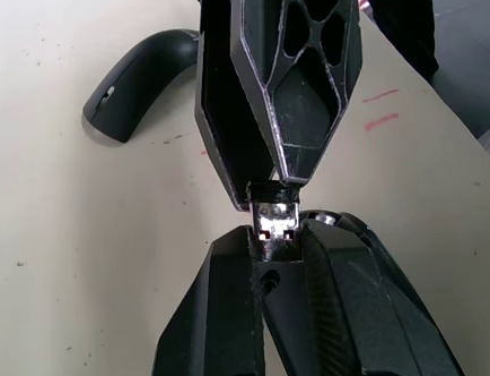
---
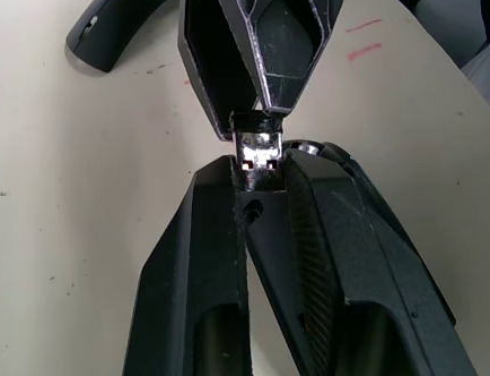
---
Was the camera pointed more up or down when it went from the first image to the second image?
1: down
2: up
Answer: 1
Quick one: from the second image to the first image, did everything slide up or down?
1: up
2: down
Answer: 2
